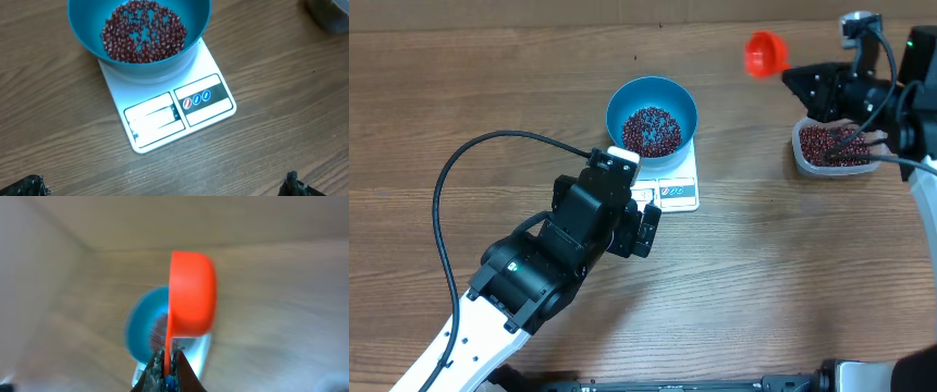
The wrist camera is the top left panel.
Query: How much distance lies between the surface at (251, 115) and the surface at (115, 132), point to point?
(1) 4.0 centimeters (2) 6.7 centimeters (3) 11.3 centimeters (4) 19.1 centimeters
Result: 4
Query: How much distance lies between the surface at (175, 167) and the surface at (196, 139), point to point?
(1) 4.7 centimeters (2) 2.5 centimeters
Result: 1
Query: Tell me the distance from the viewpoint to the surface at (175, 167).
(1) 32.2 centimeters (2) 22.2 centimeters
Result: 1
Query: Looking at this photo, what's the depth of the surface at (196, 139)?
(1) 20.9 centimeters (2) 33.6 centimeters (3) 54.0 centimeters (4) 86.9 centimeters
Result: 2
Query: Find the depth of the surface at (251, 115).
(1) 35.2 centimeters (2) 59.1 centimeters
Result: 1
